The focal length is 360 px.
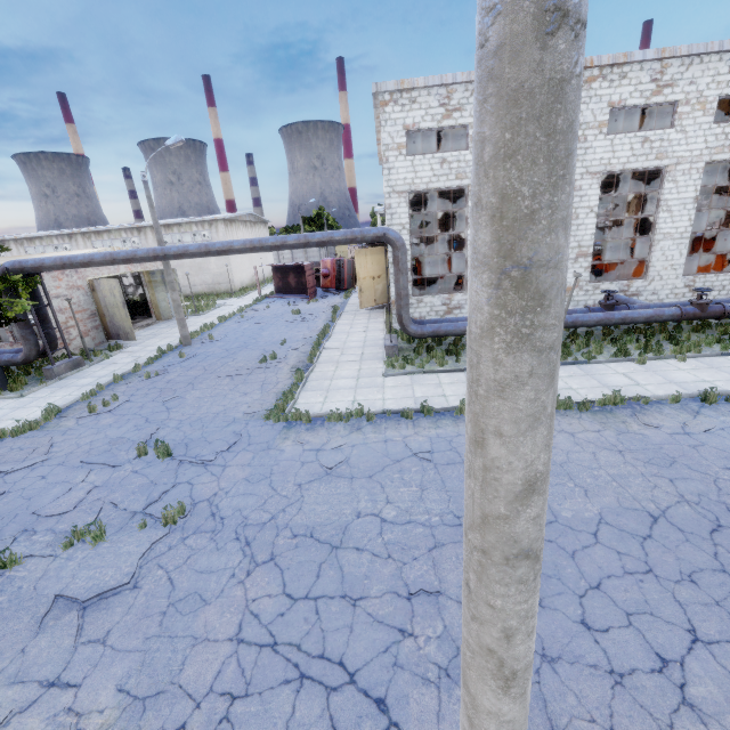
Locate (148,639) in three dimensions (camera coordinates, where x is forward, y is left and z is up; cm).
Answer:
(521, 309, -392)

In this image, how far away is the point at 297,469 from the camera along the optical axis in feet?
28.8

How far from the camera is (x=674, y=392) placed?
10.8 m

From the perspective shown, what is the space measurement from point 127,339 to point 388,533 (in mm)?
22882

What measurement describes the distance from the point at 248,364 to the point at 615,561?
581 inches

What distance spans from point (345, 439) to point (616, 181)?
36.7 meters

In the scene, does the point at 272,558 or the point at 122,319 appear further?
the point at 122,319

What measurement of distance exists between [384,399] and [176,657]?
825 cm

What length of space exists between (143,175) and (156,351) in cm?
880

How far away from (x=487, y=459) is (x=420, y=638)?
15.1 ft

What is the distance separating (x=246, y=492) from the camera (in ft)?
26.7

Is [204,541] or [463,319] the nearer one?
[204,541]

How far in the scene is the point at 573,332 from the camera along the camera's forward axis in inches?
642

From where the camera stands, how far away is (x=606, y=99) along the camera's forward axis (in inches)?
631

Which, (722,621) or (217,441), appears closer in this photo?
(722,621)

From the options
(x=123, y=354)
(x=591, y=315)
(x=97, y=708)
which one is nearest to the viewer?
(x=97, y=708)

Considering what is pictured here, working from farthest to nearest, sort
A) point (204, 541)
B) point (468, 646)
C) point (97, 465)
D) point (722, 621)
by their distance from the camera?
point (97, 465)
point (204, 541)
point (722, 621)
point (468, 646)

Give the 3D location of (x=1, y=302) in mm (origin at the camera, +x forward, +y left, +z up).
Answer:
(15438, 15365, 2629)

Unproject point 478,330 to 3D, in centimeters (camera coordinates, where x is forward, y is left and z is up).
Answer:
(151, -47, 14)

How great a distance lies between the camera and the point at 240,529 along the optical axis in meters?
7.07

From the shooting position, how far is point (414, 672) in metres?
4.54

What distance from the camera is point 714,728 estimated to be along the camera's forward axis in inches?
151

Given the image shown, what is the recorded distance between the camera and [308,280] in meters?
32.0
